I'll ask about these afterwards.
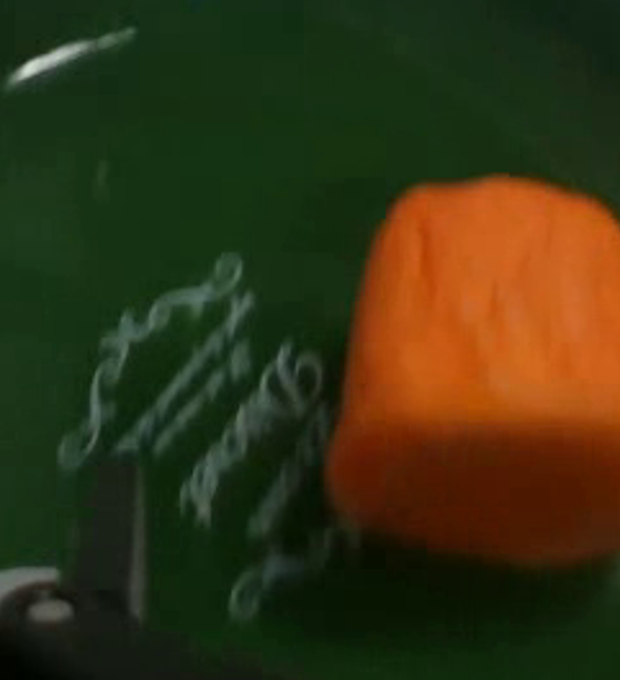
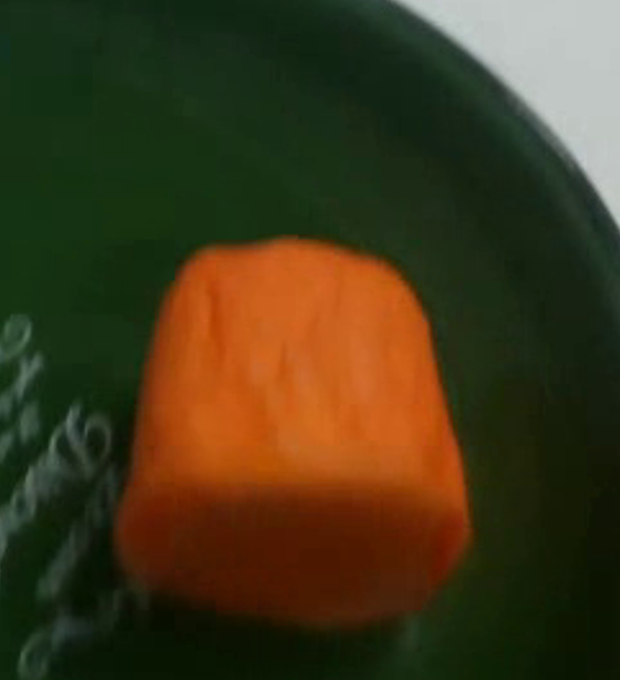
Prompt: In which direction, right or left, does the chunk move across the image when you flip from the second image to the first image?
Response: Right

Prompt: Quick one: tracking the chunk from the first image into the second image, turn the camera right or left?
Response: Left

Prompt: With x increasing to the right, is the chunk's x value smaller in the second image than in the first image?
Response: Yes

